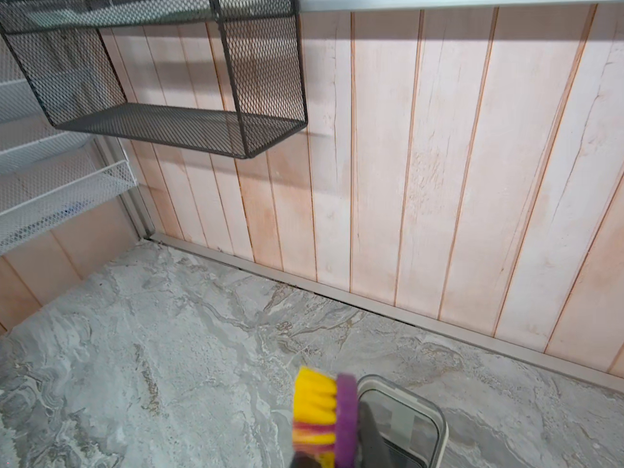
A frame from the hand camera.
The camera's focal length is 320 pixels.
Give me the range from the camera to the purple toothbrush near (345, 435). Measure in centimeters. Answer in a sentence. The camera sees the purple toothbrush near (345, 435) at a depth of 7.2 centimeters.
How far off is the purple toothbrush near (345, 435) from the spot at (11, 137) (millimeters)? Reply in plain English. Straight-line distance, the spot at (11, 137) to the purple toothbrush near (345, 435): 613 millimeters.
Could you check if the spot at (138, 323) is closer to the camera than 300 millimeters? No
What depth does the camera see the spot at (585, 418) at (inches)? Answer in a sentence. The camera is separated from the spot at (585, 418) by 12.8 inches.
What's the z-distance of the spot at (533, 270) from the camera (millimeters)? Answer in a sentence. The distance from the camera to the spot at (533, 270) is 370 millimeters.
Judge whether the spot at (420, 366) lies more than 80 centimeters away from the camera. No
